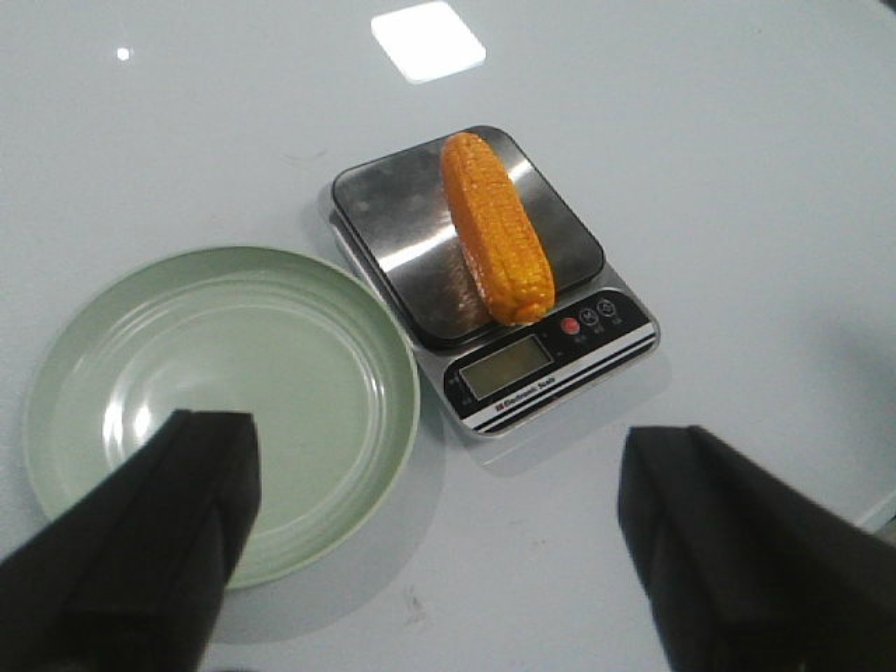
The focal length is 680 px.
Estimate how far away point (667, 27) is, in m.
0.65
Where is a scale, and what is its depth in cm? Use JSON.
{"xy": [496, 374], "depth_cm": 39.5}
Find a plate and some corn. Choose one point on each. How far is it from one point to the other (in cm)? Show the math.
Plate: pixel (272, 335), depth ~ 40.7 cm
Corn: pixel (506, 255), depth ~ 37.3 cm
Offset in the image plane ~ 14.3 cm
Depth offset = 40.7 - 37.3 = 3.4 cm
Straight-line distance = sqrt(offset in the image plane**2 + depth offset**2) = sqrt(14.3**2 + 3.4**2) = 14.7 cm
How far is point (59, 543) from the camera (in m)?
0.08
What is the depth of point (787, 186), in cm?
55.1
